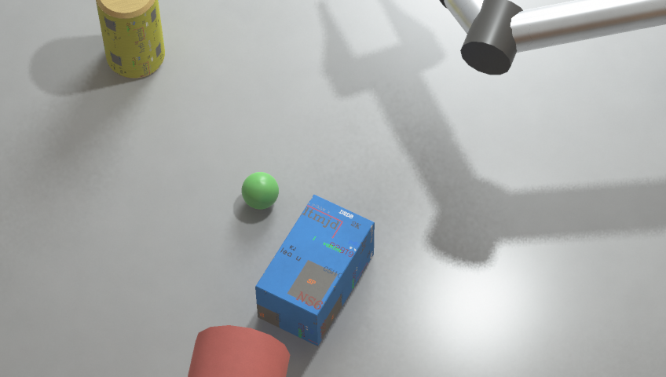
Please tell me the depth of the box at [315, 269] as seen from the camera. 2.07 m
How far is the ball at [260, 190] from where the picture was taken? 2.15 m
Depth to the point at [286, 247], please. 2.08 m
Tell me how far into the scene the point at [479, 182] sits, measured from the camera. 2.20 m
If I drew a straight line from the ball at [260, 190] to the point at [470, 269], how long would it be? 0.24 m
